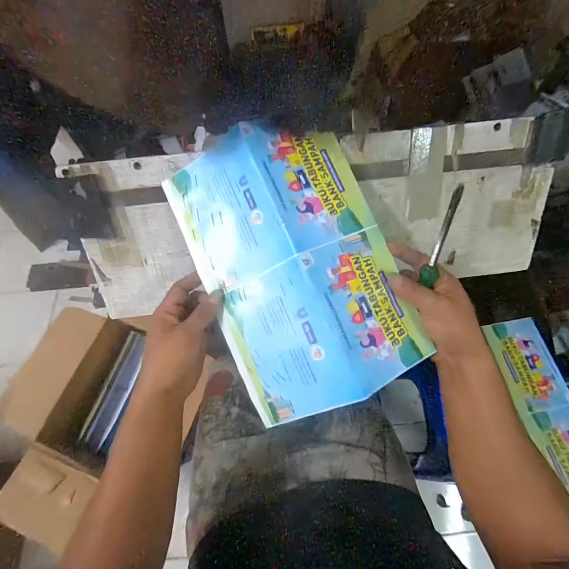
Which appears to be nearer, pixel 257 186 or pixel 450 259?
pixel 257 186

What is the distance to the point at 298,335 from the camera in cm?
30.8

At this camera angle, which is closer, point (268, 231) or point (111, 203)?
point (268, 231)

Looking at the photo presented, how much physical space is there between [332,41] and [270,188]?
0.602 feet

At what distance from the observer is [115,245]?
38.3 cm

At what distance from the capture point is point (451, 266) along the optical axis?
16.89 inches

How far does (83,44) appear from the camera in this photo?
29.4 cm

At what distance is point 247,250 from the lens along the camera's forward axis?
12.89 inches

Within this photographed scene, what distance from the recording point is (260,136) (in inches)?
12.73

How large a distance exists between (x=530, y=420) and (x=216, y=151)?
2.067 ft

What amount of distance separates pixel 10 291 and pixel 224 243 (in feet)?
5.090

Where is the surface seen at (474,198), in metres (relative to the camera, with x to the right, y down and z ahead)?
(0.250, -0.113, 0.396)

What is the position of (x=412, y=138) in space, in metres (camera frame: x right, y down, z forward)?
(0.151, -0.172, 0.356)

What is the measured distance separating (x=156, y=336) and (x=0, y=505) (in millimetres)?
648

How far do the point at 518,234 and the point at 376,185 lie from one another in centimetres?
21.9

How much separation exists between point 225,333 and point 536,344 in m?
0.559

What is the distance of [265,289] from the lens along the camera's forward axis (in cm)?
32.1

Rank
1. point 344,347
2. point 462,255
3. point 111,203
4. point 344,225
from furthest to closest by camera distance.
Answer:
point 462,255 > point 111,203 > point 344,225 > point 344,347

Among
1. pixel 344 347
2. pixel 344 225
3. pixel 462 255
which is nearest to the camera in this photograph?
pixel 344 347

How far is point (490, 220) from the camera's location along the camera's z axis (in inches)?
16.14

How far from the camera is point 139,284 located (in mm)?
407

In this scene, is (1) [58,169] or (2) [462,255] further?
(2) [462,255]

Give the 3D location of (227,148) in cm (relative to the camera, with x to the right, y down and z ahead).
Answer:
(-6.2, -14.8, 32.8)
